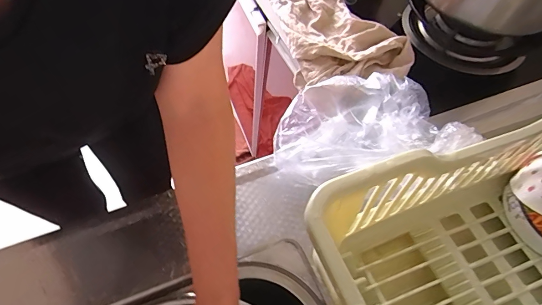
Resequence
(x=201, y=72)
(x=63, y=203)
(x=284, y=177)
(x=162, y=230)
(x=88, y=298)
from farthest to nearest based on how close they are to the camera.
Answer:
(x=63, y=203), (x=284, y=177), (x=162, y=230), (x=88, y=298), (x=201, y=72)

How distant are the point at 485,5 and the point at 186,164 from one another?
1.831 feet

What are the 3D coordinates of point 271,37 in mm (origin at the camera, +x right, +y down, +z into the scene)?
(-2, -259, 794)

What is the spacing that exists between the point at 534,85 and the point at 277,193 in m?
0.505

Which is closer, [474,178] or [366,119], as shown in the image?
[474,178]

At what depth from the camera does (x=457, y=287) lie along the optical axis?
405mm

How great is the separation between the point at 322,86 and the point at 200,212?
0.260m

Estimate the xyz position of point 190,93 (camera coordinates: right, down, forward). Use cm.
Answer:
(-7.8, -5.6, 33.2)

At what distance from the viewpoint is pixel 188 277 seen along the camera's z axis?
0.429 metres

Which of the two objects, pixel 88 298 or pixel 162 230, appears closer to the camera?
pixel 88 298

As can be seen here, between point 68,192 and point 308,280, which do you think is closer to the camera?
point 308,280

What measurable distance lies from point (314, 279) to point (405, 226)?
129mm

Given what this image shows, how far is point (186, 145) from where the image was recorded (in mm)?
351

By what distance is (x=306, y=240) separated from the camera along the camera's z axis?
466 mm

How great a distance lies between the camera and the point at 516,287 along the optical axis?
41.2cm

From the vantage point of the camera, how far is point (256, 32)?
0.822 m

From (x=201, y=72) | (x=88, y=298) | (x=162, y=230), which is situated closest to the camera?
(x=201, y=72)

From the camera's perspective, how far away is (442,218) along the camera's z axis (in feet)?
1.466

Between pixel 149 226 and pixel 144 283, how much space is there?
0.073 m

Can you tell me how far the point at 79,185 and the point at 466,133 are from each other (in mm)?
658

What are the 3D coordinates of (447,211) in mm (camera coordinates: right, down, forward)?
(218, 74, 452)

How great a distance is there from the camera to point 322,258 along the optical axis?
0.262 m

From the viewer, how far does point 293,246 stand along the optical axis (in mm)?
463
